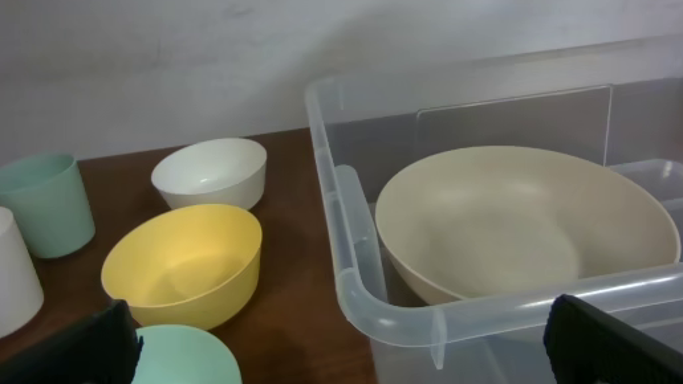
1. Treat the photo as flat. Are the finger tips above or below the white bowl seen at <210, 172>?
below
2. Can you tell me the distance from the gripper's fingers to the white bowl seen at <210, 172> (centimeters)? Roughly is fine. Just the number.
43
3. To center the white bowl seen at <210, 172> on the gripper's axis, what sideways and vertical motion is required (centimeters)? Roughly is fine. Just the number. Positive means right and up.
[-16, -15]
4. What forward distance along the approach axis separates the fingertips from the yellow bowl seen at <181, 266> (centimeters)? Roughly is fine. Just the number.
23
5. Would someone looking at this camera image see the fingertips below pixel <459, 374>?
no
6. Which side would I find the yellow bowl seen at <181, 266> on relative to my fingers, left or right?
left
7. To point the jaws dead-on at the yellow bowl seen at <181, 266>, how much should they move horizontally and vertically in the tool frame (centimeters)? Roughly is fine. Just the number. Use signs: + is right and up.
[-14, -17]
